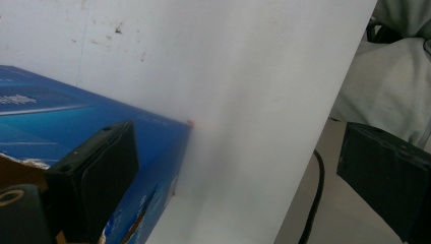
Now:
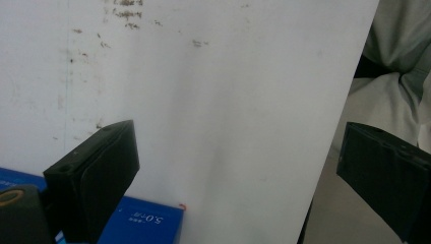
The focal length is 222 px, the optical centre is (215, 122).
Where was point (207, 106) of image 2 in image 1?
[228, 16]
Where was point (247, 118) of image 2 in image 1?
[266, 32]
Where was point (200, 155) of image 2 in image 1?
[215, 68]
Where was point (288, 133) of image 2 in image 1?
[306, 51]
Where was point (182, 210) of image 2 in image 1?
[189, 127]
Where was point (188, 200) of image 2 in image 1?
[197, 118]
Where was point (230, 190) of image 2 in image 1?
[240, 109]
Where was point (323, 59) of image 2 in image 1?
out of view
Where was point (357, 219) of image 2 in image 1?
[361, 220]
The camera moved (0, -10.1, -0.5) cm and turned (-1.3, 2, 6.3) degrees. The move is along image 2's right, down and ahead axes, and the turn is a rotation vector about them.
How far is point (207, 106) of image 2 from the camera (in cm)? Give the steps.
In image 1: (228, 16)
Lens distortion: small
Without the rotation = (228, 16) rotated by (1.3, -2, -6.3) degrees = (208, 9)
Parallax in y = 9 - 106 = -97 px
Pixels from centre = 9 - 122 = -113 px
Depth = (focal length × move down - pixels from centre × move ahead) / parallax = (222 × (-10.1) - (-113) × (-0.5)) / (-97) = (-2242.2 - 56.5) / (-97) = -2298.7 / (-97) = 23.7 cm
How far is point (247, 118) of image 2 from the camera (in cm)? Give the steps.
In image 1: (266, 32)
Lens distortion: small
Without the rotation = (266, 32) rotated by (1.3, -2, -6.3) degrees = (248, 22)
Parallax in y = 22 - 118 = -96 px
Pixels from centre = 22 - 122 = -100 px
Depth = (focal length × move down - pixels from centre × move ahead) / parallax = (222 × (-10.1) - (-100) × (-0.5)) / (-96) = (-2242.2 - 50) / (-96) = -2292.2 / (-96) = 23.9 cm
